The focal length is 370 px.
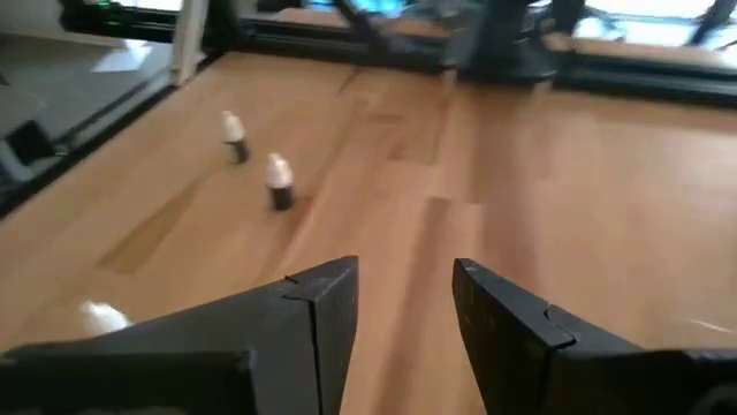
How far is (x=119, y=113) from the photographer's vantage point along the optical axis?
401 mm

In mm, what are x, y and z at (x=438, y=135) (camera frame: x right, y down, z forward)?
(63, -75, 378)

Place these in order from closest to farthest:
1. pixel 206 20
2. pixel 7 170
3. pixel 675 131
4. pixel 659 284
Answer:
pixel 659 284, pixel 7 170, pixel 675 131, pixel 206 20

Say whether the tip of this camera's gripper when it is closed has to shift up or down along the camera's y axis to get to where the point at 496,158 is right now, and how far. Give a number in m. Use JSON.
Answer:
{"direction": "up", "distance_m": 0.066}

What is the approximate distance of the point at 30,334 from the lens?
8.84 inches

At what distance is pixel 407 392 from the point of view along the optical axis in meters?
0.204

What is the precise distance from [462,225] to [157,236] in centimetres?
23.2

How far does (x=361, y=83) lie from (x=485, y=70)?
14.8 cm

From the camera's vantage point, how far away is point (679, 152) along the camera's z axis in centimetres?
36.0

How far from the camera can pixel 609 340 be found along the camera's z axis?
61mm

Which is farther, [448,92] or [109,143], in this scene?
[448,92]

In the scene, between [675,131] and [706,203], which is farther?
[675,131]

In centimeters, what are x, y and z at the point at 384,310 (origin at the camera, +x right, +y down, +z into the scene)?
(0.6, 6.4, 23.9)

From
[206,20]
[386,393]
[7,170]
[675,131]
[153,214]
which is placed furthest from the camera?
[206,20]

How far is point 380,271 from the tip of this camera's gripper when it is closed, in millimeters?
153

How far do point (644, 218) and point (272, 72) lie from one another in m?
0.430

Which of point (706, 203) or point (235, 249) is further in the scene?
point (706, 203)

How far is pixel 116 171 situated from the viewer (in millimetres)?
335

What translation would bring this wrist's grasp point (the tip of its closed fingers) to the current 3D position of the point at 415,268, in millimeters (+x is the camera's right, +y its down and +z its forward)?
(17, 22, 154)

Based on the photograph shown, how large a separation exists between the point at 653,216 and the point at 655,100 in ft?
0.676

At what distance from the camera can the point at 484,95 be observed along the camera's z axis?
0.435 meters

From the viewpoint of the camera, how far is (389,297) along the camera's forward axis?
0.807ft

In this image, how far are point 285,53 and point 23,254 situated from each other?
1.197ft

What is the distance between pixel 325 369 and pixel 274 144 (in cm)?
32.4

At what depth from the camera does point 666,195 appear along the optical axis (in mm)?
316

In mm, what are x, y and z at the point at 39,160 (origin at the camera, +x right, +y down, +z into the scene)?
(-309, -45, 342)

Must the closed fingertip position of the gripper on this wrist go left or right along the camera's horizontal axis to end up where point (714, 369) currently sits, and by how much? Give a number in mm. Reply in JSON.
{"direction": "right", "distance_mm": 22}
